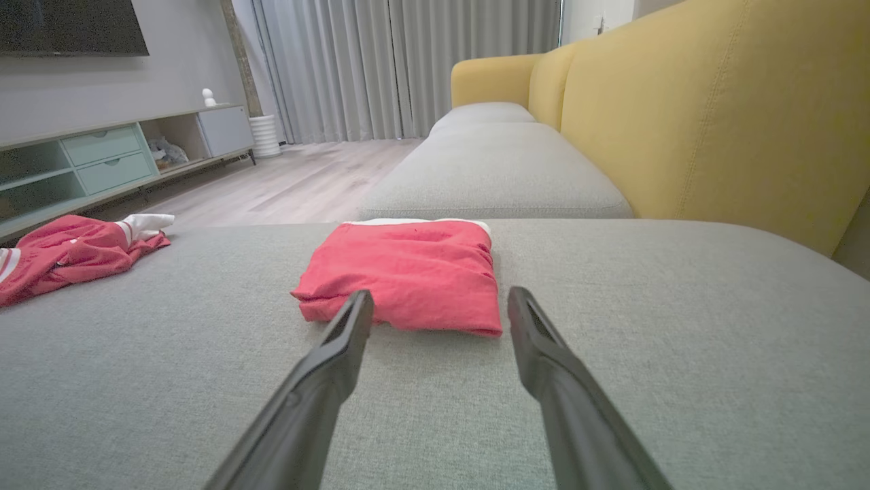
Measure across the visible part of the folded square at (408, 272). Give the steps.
Actual span ≈ 15.6 cm
Endpoints: (308, 265), (495, 279)
Apparent span = √((495 − 308)² + (279 − 265)²) = 188 px
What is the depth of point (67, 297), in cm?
35.5
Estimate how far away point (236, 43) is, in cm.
277.4
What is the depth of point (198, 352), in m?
0.261
